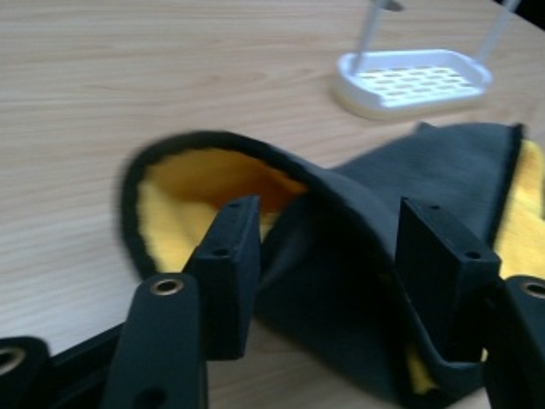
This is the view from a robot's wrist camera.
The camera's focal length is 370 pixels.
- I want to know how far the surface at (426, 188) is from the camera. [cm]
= 20.6
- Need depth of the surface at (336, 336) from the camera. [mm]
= 167
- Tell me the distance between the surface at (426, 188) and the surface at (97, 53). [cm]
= 27.8
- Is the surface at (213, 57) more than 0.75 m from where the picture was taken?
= no
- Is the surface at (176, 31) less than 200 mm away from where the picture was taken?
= no
